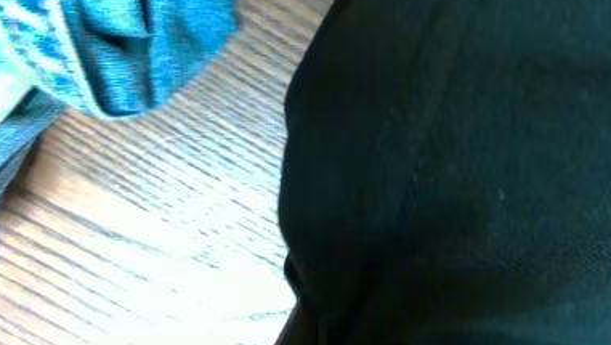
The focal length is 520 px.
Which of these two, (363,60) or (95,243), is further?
(95,243)

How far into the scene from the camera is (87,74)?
0.102 m

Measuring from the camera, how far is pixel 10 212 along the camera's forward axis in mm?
182

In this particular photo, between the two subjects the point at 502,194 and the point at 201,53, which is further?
the point at 502,194

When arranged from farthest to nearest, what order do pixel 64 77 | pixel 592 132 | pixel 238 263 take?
pixel 238 263 > pixel 592 132 > pixel 64 77

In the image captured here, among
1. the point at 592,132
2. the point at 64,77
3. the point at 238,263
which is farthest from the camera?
the point at 238,263

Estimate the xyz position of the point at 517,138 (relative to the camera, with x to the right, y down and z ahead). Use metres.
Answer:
(0.059, -0.009, 0.141)

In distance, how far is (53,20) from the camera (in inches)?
3.66

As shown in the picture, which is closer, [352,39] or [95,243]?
[352,39]

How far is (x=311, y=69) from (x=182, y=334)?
0.107m

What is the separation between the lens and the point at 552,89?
0.137m

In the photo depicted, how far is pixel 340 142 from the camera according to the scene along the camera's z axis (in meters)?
0.150

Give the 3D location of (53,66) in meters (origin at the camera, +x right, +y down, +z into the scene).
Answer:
(-0.047, -0.020, 0.099)

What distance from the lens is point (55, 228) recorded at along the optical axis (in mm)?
182

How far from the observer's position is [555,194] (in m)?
0.144

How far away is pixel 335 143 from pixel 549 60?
0.208 ft

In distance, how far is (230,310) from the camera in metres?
0.185

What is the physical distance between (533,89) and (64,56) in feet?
0.375

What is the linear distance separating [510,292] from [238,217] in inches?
3.41

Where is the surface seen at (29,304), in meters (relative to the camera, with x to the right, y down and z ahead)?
(-0.098, 0.047, 0.197)

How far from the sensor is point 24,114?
14.3cm

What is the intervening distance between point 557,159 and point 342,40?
0.069 metres
